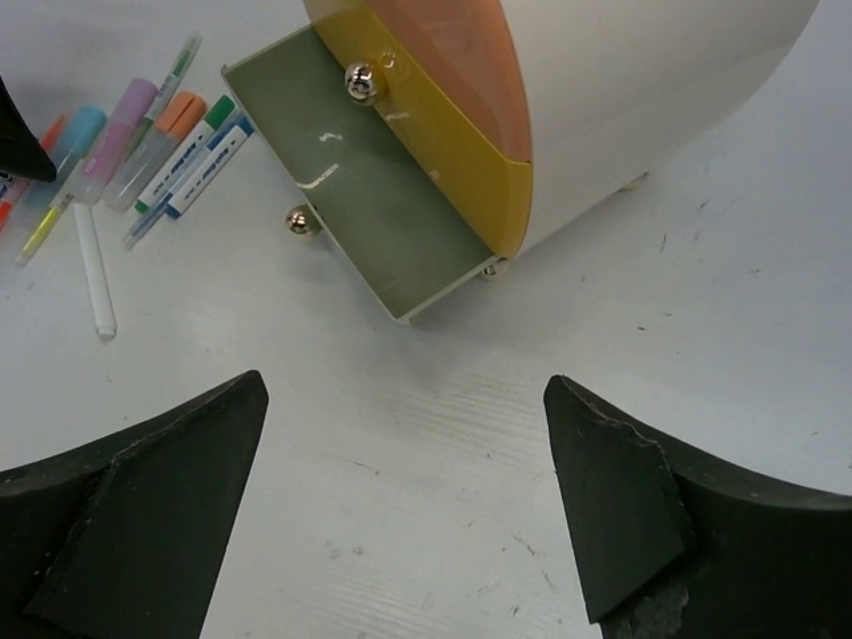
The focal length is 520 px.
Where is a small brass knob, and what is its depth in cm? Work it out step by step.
Pixel: (365, 79)
Endpoints: (345, 83), (386, 83)
Apparent size = 386 - 345 = 41 px
Physical size ≈ 2.1 cm
Distance = focal length * physical size / apparent size = 520 * 2.1 / 41 = 26.6 cm
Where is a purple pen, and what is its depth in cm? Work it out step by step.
Pixel: (101, 163)
Endpoints: (79, 200), (149, 81)
Apparent size = sqrt((149 - 79)^2 + (200 - 81)^2) = 138 px
Physical size ≈ 11.8 cm
Distance = focal length * physical size / apparent size = 520 * 11.8 / 138 = 44.5 cm
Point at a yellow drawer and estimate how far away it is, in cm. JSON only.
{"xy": [489, 187], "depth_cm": 23.4}
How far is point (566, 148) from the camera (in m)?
0.208
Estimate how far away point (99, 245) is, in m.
0.414
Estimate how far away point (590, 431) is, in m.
0.112
